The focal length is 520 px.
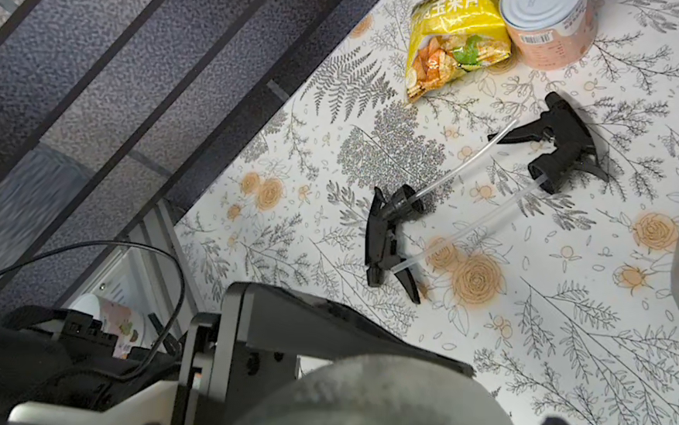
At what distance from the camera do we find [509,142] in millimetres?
467

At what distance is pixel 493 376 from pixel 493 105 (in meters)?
0.237

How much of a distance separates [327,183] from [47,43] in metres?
0.334

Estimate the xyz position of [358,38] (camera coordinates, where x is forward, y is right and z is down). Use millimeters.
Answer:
(647, 26, -209)

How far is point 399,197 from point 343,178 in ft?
0.327

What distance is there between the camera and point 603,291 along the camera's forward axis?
0.399 m

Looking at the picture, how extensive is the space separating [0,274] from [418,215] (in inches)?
21.08

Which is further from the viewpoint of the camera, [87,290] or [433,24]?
[87,290]

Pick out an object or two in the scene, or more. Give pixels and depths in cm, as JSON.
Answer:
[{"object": "can", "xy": [550, 15], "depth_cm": 43.9}, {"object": "yellow snack bag", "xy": [457, 31], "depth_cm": 50.8}]

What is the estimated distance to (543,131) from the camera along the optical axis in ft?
1.487

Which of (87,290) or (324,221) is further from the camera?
(87,290)

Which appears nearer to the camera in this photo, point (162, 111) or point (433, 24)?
point (433, 24)

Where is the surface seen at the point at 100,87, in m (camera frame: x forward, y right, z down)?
(0.604, -0.281, -0.139)

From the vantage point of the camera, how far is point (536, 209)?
449mm

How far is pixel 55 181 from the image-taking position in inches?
25.54

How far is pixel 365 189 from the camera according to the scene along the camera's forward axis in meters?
0.553

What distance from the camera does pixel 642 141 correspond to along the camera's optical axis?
421 mm

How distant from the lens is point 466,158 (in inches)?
19.80
